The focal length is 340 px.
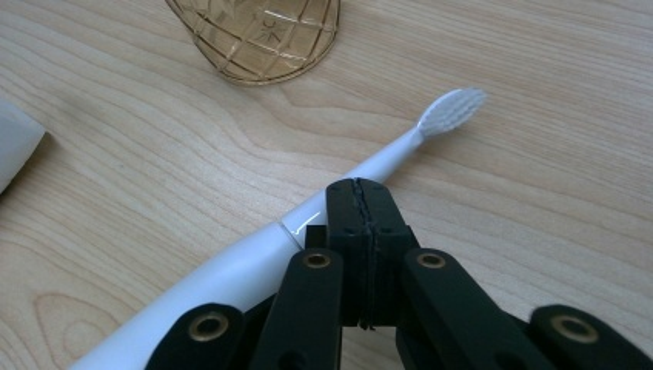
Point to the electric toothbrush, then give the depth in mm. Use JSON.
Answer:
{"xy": [254, 256], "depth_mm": 94}

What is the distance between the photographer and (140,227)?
0.134 meters

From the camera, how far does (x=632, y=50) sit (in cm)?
13.3

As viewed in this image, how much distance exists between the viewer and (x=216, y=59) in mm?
146

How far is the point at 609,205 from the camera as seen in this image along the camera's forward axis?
110 mm

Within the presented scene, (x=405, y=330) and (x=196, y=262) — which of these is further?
(x=196, y=262)

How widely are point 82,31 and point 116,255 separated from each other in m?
0.146

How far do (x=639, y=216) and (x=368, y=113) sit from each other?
9.8 centimetres

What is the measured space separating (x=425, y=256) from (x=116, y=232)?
4.90 inches

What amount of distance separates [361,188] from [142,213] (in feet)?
0.317

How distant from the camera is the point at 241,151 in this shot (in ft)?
0.466

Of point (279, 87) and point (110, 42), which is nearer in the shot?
point (279, 87)

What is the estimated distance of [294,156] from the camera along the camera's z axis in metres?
0.137

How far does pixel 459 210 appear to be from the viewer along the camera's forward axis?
0.118m

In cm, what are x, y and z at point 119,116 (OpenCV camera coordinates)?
(-10.0, -3.3, 16.2)

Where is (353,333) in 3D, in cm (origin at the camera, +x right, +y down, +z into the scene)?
(0.9, 4.7, 10.5)

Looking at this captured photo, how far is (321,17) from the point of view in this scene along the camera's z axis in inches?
5.55

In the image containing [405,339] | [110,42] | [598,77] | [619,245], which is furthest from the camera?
[110,42]

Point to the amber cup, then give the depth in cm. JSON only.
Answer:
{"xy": [256, 37], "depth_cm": 13.2}
